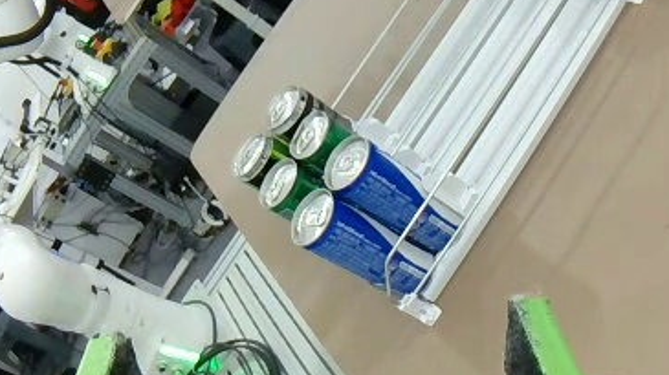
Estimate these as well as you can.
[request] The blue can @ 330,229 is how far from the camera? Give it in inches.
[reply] 20.9
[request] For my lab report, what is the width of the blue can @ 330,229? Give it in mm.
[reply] 47
